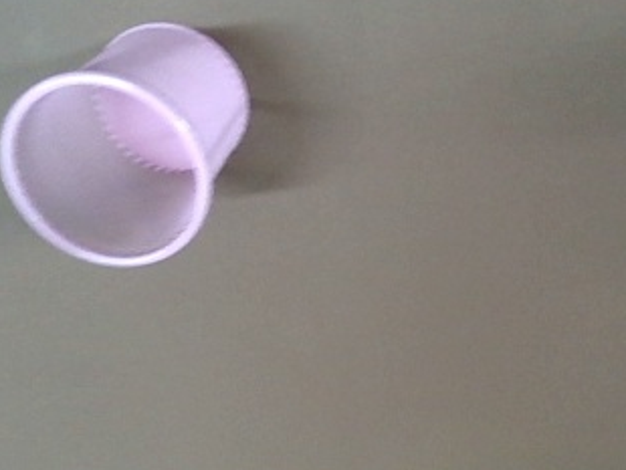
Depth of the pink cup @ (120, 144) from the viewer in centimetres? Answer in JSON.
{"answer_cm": 44.1}

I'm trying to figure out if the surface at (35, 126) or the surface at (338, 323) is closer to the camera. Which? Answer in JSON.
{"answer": "surface at (35, 126)"}

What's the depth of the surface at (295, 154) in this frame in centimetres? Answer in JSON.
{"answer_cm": 43.3}

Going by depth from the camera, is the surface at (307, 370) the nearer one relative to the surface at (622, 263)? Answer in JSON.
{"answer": false}

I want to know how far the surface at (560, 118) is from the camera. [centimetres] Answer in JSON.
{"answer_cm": 40.2}

